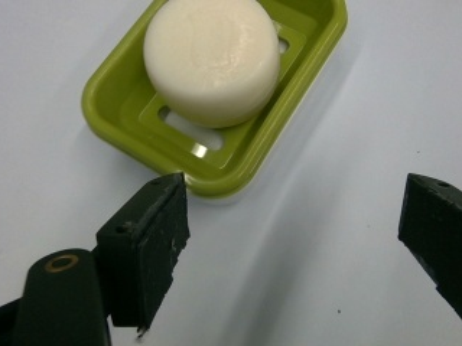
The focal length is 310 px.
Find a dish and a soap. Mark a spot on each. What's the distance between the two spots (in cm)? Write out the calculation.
Dish: at (119, 97), depth ~ 16.1 cm
Soap: at (211, 59), depth ~ 14.2 cm
Gap in the image plane ~ 5.2 cm
Depth gap = 16.1 - 14.2 = 1.9 cm
Straight-line distance = sqrt(gap in the image plane**2 + depth gap**2) = sqrt(5.2**2 + 1.9**2) = 5.5 cm
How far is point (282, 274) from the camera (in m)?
0.161
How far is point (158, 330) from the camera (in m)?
0.156
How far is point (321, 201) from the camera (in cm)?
17.0
